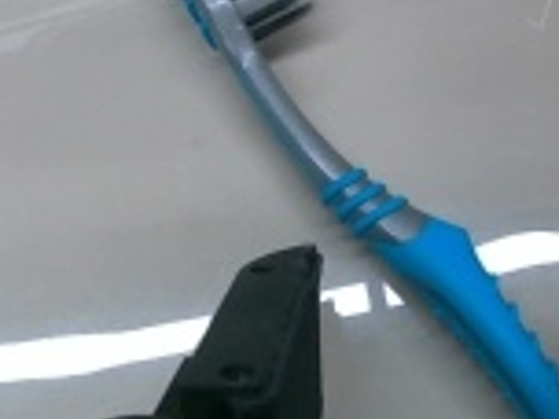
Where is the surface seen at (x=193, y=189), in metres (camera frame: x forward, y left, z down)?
(0.131, 0.013, -0.003)

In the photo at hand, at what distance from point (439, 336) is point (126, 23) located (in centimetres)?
7.4

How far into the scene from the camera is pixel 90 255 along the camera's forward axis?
130 mm

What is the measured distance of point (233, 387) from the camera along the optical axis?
0.07m

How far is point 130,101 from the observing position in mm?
137

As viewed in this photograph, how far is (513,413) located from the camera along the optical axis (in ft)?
0.37

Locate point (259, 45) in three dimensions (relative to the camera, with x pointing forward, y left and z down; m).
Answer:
(0.130, 0.003, -0.026)

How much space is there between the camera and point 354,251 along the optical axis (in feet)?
0.41

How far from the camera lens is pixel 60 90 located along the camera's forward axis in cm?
13.9

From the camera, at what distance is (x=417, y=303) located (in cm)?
11.9

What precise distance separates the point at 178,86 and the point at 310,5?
1.01 inches

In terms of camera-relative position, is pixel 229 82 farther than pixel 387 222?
Yes

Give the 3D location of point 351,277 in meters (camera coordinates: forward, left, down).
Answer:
(0.122, -0.011, 0.010)

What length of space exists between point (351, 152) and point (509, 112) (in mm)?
27

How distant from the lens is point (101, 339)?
12.5 centimetres

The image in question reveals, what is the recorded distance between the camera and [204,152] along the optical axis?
0.434 ft

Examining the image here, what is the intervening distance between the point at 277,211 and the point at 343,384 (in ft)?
0.10

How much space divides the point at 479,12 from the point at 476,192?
3.2 cm

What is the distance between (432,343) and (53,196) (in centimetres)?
6.4
